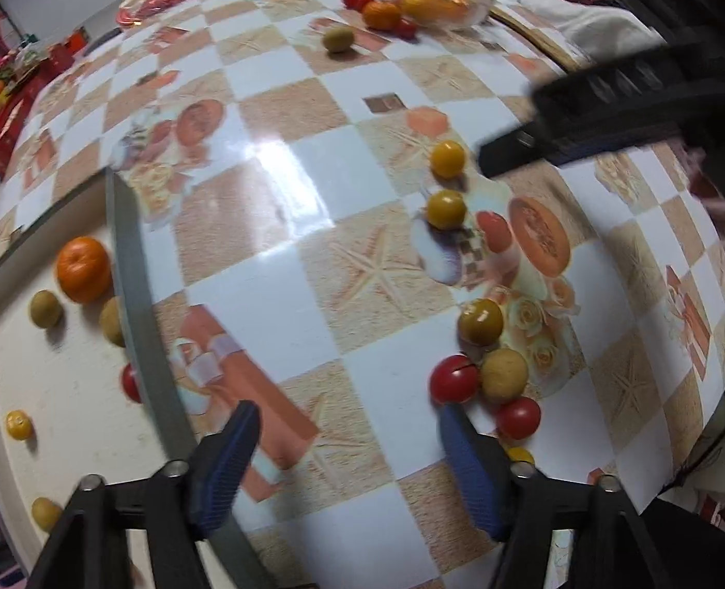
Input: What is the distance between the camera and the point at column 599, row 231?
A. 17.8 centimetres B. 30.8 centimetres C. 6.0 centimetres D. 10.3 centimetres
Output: A
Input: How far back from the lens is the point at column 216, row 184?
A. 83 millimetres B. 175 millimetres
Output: B
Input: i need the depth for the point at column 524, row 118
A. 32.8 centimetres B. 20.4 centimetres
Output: B
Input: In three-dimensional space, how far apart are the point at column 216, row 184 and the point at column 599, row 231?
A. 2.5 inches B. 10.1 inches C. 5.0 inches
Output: B
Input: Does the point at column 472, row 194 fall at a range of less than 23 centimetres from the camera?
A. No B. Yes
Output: B
